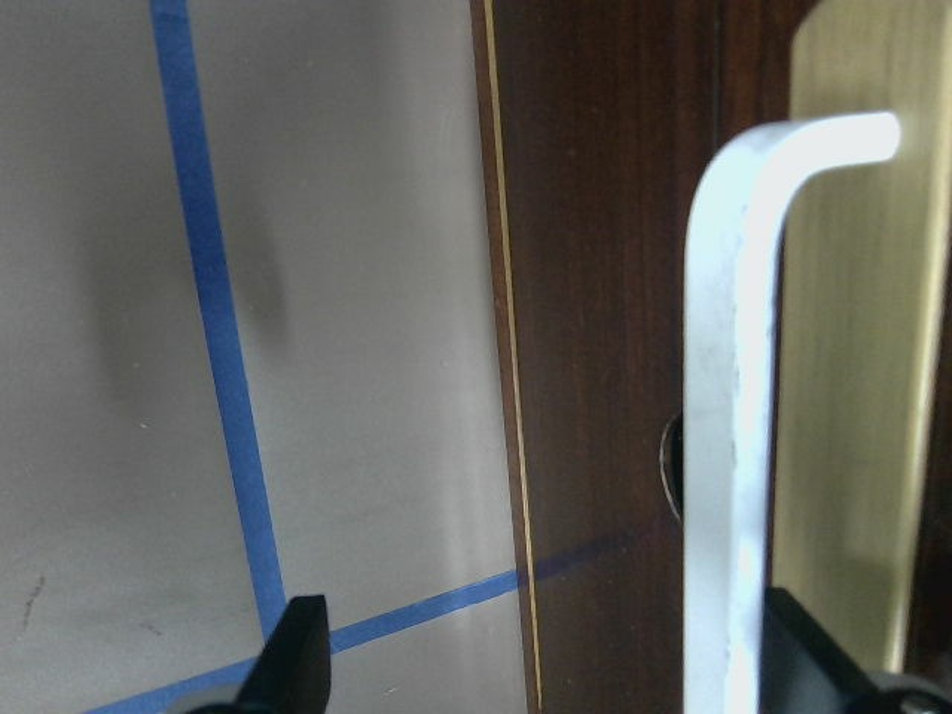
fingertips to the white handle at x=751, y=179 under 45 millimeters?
No
